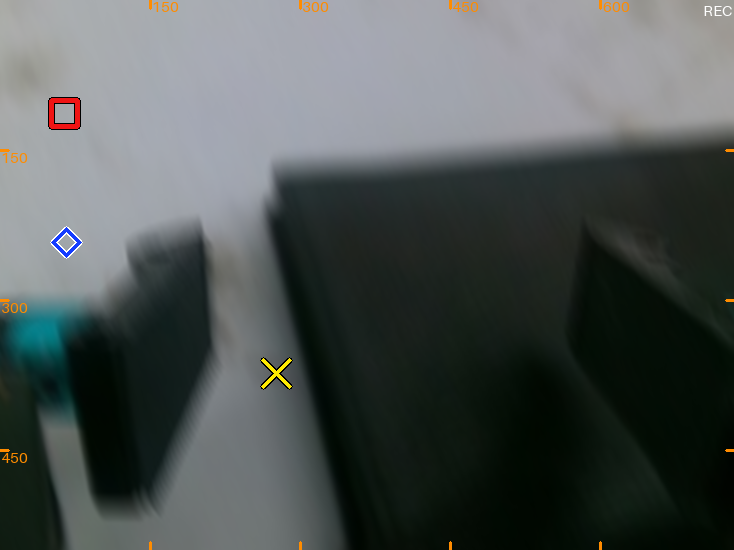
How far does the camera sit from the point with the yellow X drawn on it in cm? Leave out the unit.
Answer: 11.6
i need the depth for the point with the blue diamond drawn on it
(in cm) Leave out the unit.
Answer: 11.8
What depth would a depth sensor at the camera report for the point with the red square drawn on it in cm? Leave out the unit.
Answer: 13.4
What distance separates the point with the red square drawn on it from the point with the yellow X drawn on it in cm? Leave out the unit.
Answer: 8.3
